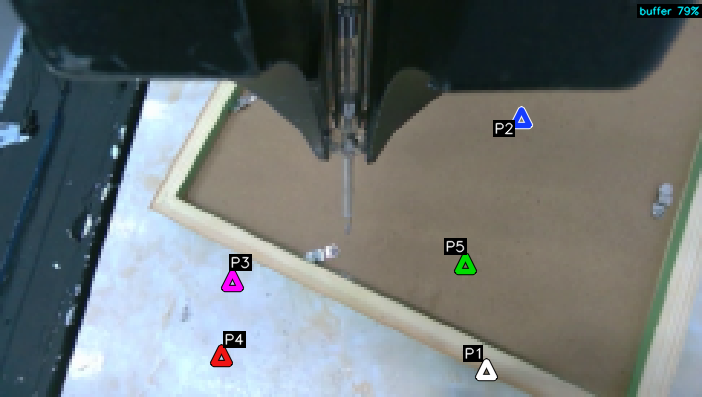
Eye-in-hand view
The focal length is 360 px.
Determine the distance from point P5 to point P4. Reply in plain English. As the crow flies, point P5 to point P4 is 17.4 cm.
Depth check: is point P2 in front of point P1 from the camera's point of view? no
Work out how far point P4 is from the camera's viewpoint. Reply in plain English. Point P4 has a depth from the camera of 24.1 cm.
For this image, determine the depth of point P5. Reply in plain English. The z-distance from the camera to point P5 is 22.8 cm.
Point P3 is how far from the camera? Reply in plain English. The distance from the camera to point P3 is 25.2 cm.
